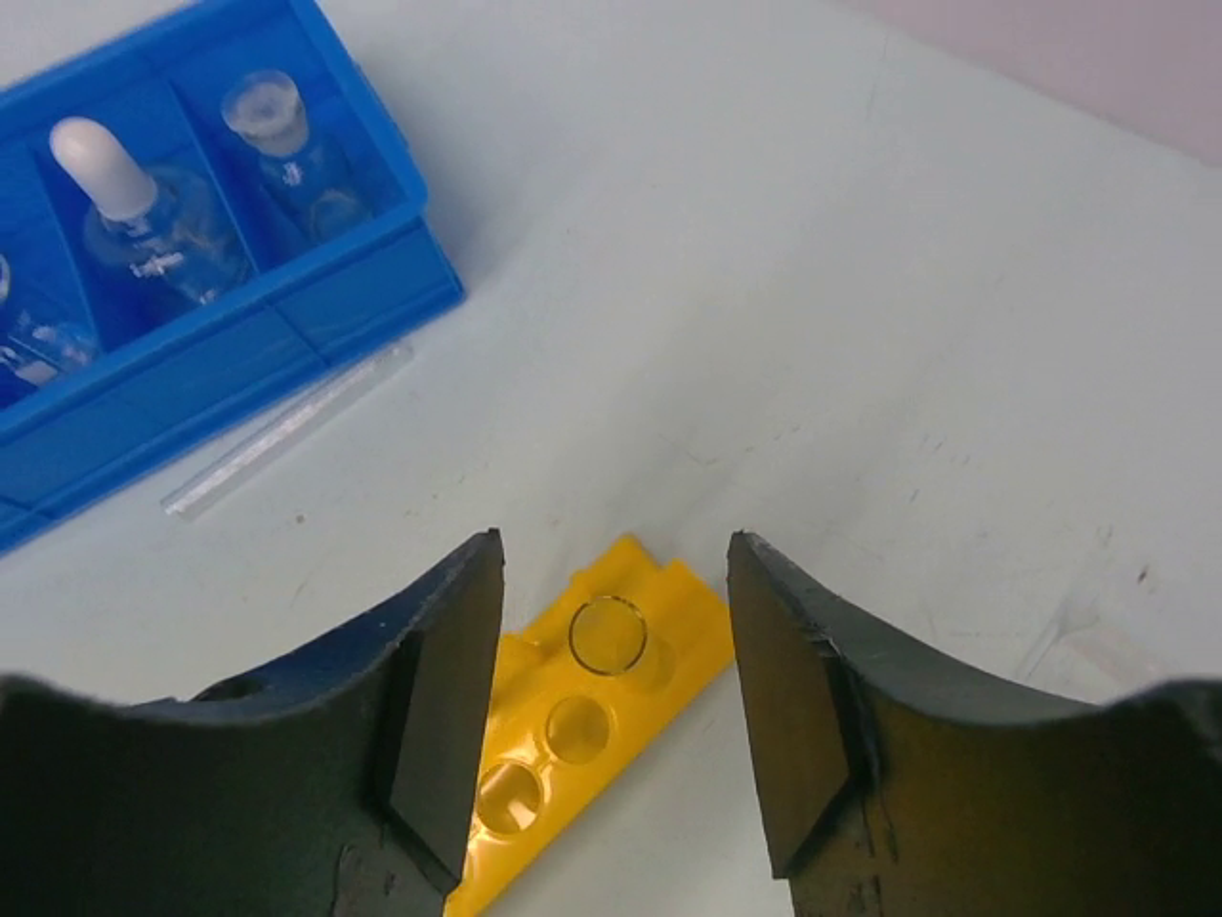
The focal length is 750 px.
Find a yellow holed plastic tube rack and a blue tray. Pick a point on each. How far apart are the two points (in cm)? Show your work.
Yellow holed plastic tube rack: at (587, 686), depth ≈ 26.3 cm
Blue tray: at (172, 383), depth ≈ 35.7 cm
Difference across the image ≈ 23.5 cm
Depth difference = 35.7 - 26.3 = 9.4 cm
Straight-line distance = √(difference across the image² + depth difference²) = √(23.5² + 9.4²) = 25.3 cm
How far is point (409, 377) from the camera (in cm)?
41.3
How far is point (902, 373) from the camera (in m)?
0.391
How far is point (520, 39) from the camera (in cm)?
49.7
